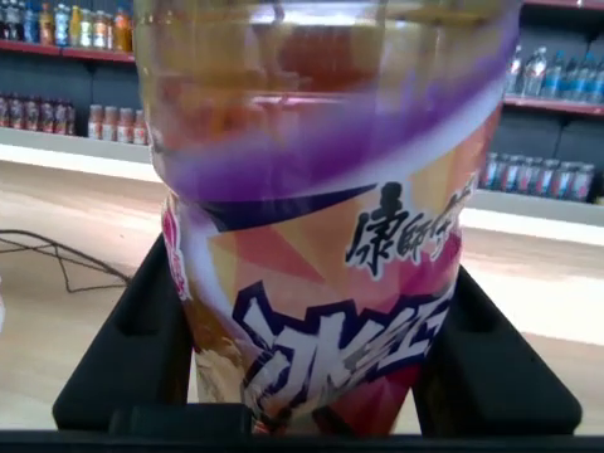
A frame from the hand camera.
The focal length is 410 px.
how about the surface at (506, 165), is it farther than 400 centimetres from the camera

no

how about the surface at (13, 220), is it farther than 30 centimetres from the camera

yes

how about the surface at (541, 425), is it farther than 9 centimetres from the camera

no

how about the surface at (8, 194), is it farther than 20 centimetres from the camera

yes

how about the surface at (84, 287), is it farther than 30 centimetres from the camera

yes

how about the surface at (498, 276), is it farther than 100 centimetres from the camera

no

